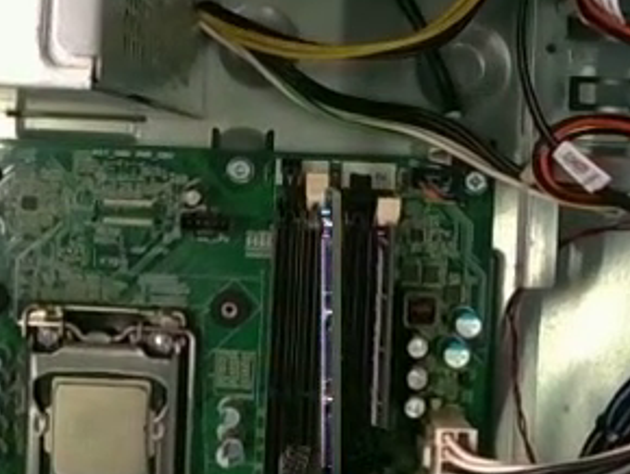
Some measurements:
> At what distance from the camera does the surface at 153,366 appear in cm?
26.6
> In the actual world, the surface at 565,222 is how far from the surface at 598,325 in cm?
3.5
> Does the surface at 598,325 lie beyond 15 cm of the camera? Write 1 for yes and 0 for no.
1
